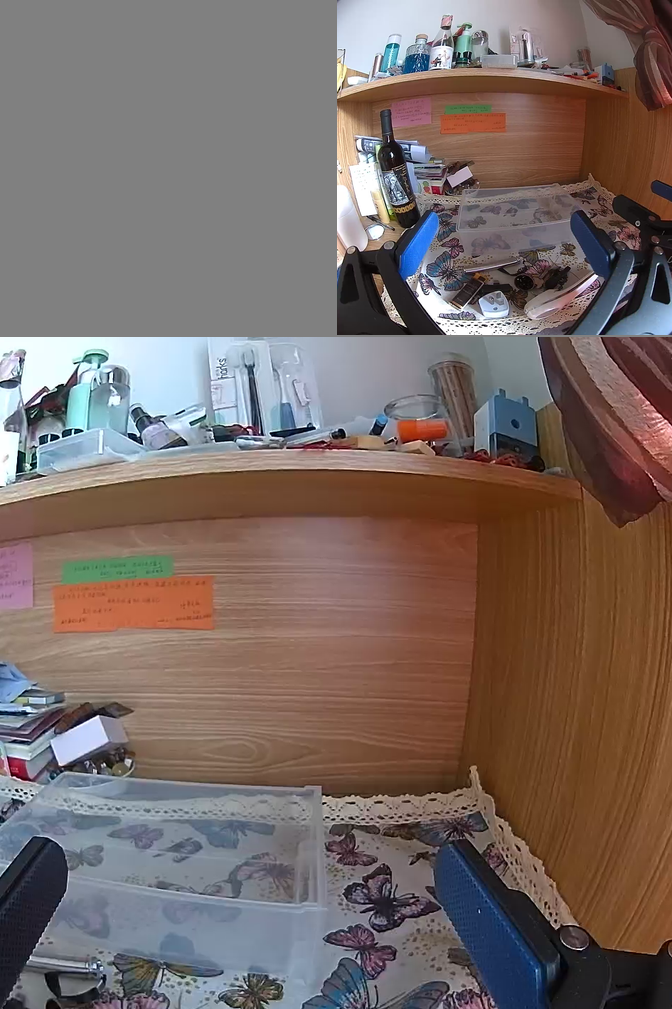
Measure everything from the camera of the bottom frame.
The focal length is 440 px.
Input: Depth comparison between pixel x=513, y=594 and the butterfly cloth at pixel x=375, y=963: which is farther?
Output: In terms of distance to the camera, between pixel x=513, y=594 and the butterfly cloth at pixel x=375, y=963 the larger belongs to pixel x=513, y=594.
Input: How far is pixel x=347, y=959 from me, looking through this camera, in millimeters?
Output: From where the picture was taken, pixel x=347, y=959 is about 264 millimeters away.
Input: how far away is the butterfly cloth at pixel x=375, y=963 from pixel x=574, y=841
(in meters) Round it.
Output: A straight line from pixel x=574, y=841 to the butterfly cloth at pixel x=375, y=963 would be 0.18 meters long.
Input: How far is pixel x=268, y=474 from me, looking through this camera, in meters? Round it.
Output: Measured from the camera, pixel x=268, y=474 is 0.28 meters away.
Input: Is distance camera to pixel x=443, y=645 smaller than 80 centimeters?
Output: Yes
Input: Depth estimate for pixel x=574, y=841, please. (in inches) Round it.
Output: Looking through the camera, pixel x=574, y=841 is about 12 inches away.
